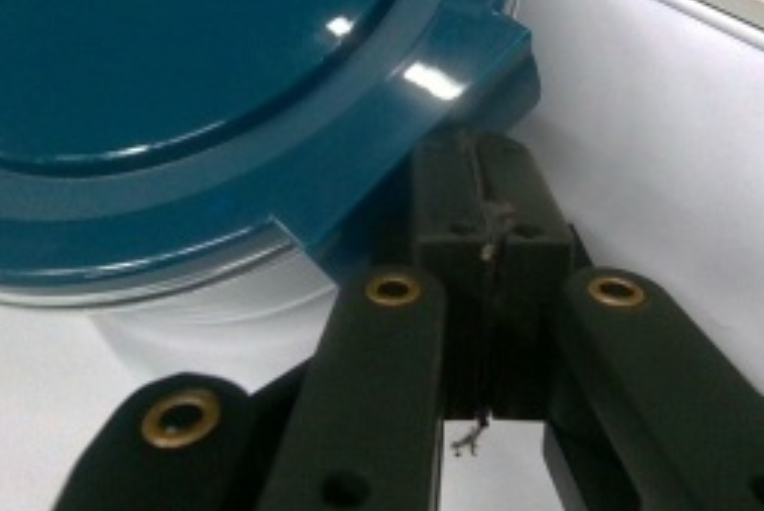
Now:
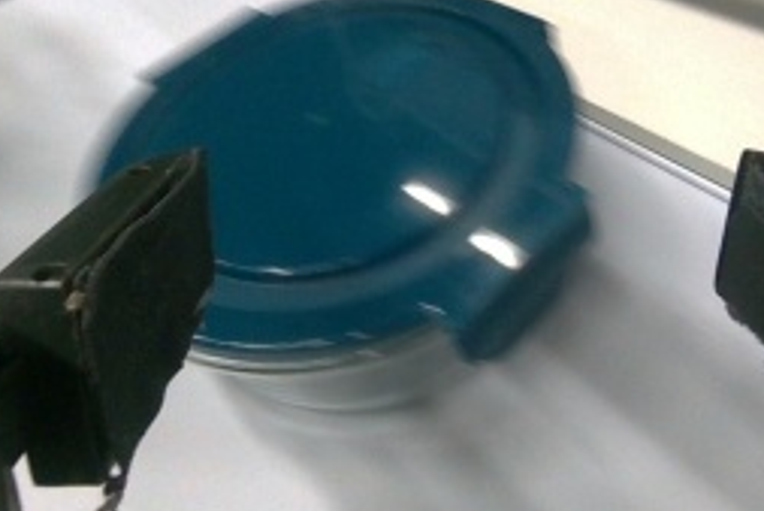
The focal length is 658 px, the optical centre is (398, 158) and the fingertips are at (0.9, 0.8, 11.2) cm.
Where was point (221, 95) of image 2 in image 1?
out of view
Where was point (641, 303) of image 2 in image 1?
[604, 170]
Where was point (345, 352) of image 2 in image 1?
[173, 275]
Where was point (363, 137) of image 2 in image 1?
out of view
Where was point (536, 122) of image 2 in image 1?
out of view
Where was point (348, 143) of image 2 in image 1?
out of view
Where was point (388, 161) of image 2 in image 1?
out of view
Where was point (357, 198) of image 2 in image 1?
[205, 40]
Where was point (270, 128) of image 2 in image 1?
out of view
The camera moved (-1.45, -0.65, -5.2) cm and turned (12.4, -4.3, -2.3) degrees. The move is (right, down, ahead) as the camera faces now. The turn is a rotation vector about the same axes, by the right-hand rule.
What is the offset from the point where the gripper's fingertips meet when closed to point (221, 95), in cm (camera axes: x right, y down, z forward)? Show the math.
Match in image 1: out of view, so can't triangulate
Depth ≈ 21.2 cm
Right of the camera = (x - centre x) × depth / focal length = (221 - 398) × 21.2 / 658 = -5.7 cm
Down from the camera = (y - centre y) × depth / focal length = (95 - 158) × 21.2 / 658 = -2.0 cm
Offset = (right, down, depth) - fingertips = (-5.7, -2.0, 21.2) - (0.9, 0.8, 11.2) = (-6.6, -2.8, 10.0) cm
Would the fingertips close on that exact spot? no
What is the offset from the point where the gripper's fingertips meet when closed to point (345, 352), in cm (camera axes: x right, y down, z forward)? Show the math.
Match in image 1: (173, 275)
Lens distortion: small
Without the rotation = (173, 275) rotated by (-12.4, 4.3, 2.3) degrees = (207, 417)
Disparity in x = 207 - 345 = -138 px
Pixels from centre = 207 - 398 = -191 px
Depth = (focal length × move right - pixels from centre × move ahead) / disparity = (658 × (-1.45) - (-191) × (-5.2)) / (-138) = (-954.1 - 993.2) / (-138) = -1947.3 / (-138) = 14.1 cm
Right of the camera = (x - centre x) × depth / focal length = (345 - 398) × 14.1 / 658 = -1.1 cm
Down from the camera = (y - centre y) × depth / focal length = (352 - 158) × 14.1 / 658 = 4.2 cm
Offset = (right, down, depth) - fingertips = (-1.1, 4.2, 14.1) - (0.9, 0.8, 11.2) = (-2.0, 3.4, 2.9) cm
Would the fingertips close on that exact spot? no
